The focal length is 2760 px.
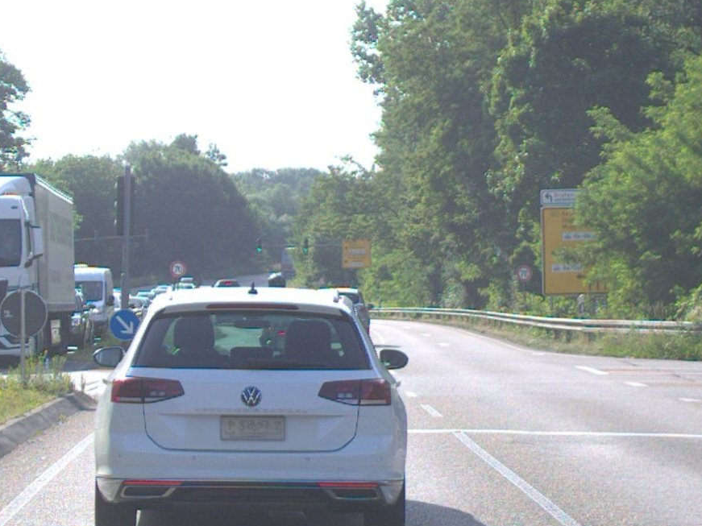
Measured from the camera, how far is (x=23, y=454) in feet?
75.4

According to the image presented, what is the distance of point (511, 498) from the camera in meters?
19.2

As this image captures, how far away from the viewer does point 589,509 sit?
1849 cm

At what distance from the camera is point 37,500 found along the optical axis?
1866 centimetres

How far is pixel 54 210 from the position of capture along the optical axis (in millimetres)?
55744

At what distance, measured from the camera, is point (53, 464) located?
22240mm

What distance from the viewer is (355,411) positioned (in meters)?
14.4

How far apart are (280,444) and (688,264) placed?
207 ft

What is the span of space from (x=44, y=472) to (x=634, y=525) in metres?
5.77

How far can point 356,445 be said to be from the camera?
1441cm

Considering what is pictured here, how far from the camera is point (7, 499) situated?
18.6 m

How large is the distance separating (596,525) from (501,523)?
0.59 m

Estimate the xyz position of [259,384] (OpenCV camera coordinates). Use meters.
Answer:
(-0.48, 0.63, 14.41)

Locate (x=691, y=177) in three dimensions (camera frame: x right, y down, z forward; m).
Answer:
(9.64, -2.40, 78.65)

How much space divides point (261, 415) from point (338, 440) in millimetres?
424

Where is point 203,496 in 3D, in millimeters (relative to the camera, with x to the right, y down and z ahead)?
(-751, 1185, 14036)
